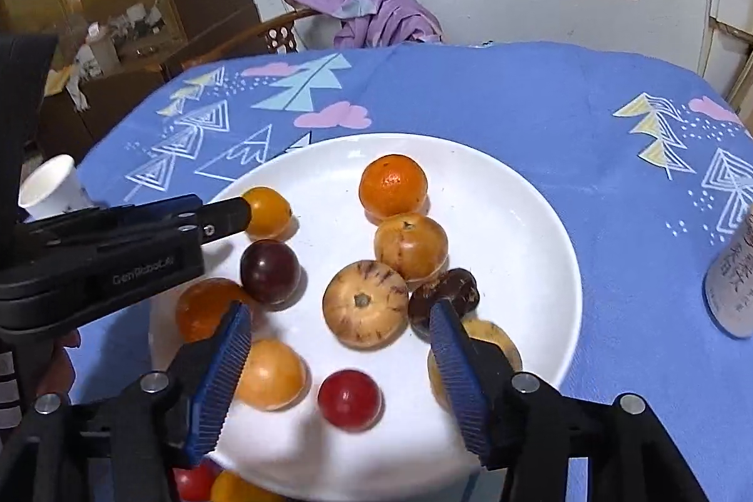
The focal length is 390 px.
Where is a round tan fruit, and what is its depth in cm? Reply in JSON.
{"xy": [365, 298], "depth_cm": 19.5}
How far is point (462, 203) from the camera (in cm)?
26.4
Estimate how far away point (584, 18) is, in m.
0.957
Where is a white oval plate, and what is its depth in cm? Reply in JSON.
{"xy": [504, 233], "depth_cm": 23.5}
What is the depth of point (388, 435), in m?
0.168
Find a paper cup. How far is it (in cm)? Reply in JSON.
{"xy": [52, 191], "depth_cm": 27.3}
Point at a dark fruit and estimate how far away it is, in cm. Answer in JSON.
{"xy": [268, 265], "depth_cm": 21.9}
